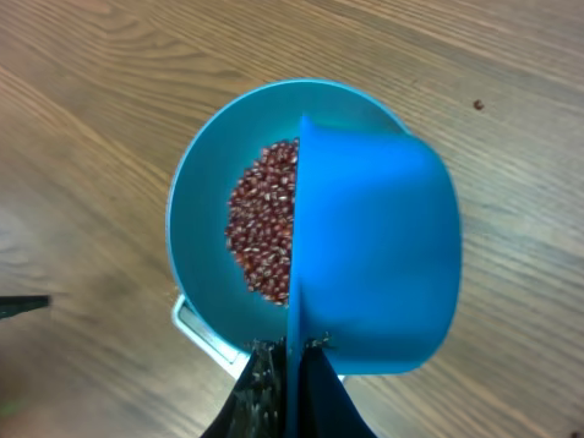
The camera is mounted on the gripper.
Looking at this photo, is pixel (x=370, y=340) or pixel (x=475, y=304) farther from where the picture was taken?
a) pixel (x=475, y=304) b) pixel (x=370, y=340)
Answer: a
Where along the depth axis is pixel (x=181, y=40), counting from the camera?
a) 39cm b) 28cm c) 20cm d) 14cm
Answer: a
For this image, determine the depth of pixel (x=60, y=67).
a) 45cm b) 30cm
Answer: a
